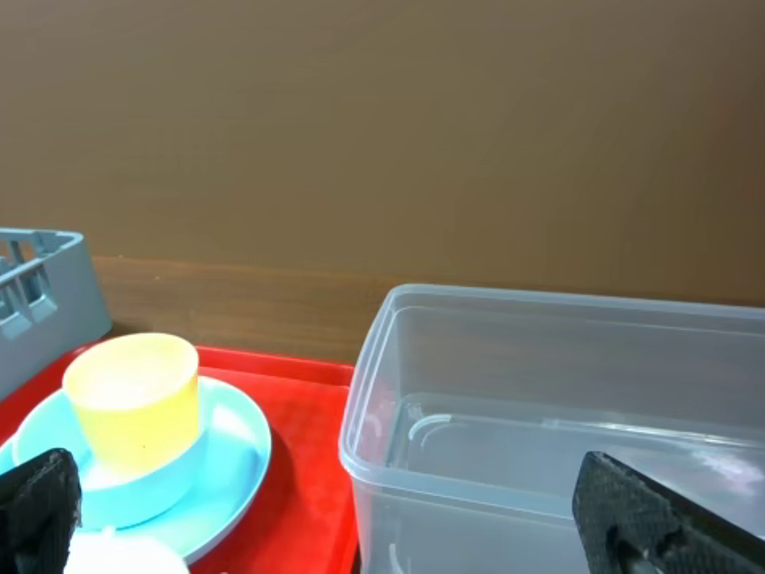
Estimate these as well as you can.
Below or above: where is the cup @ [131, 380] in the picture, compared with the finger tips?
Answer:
Above
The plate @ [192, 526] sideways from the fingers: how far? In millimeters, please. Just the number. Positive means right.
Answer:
-77
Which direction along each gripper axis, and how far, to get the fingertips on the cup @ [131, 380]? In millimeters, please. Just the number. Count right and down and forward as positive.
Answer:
(-114, 103, 176)
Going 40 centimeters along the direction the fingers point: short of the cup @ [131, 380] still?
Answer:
No
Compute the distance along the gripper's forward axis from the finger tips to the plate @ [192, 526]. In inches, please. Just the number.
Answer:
5.4
